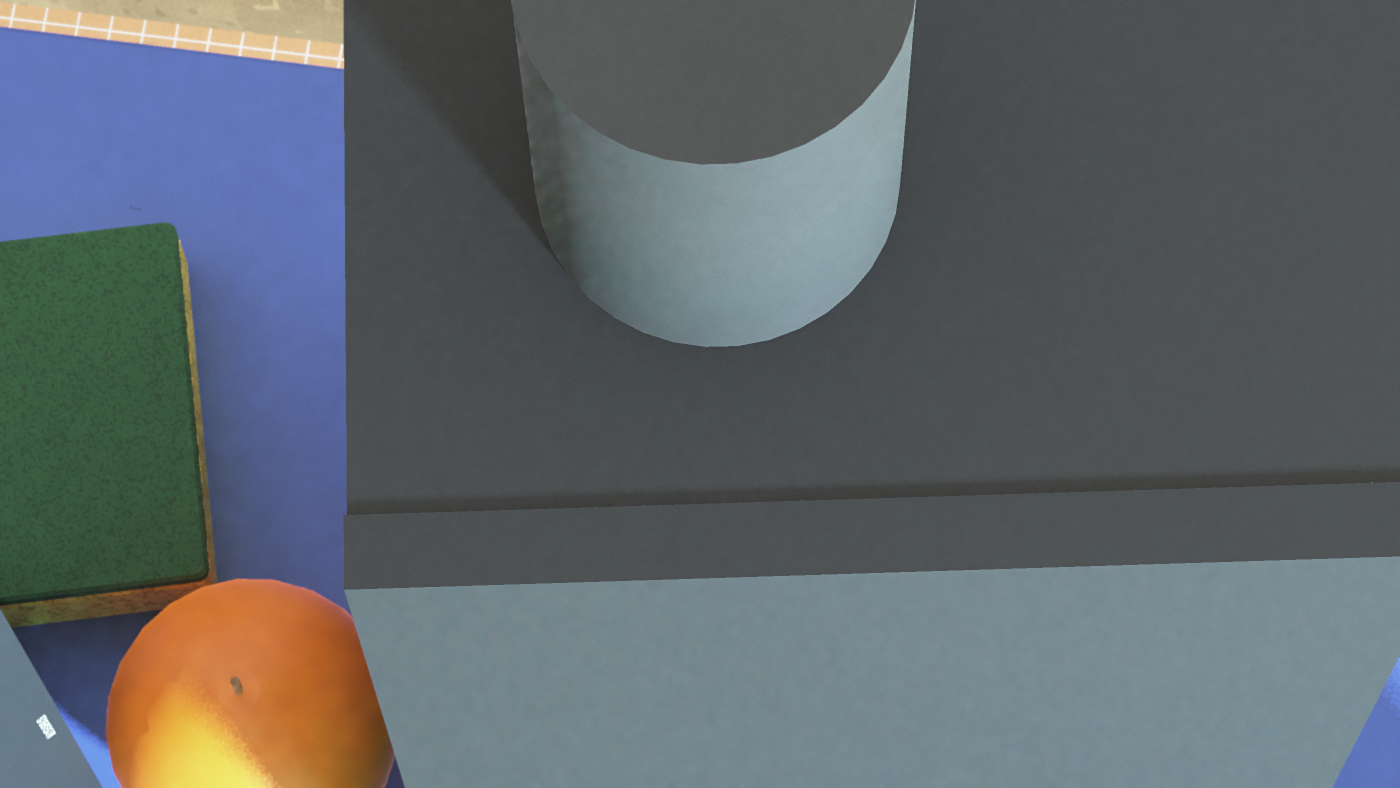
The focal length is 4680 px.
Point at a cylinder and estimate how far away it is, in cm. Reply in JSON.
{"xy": [716, 154], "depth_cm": 70.5}
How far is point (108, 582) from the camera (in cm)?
127.8
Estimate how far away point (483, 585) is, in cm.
77.4
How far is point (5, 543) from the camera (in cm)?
128.2
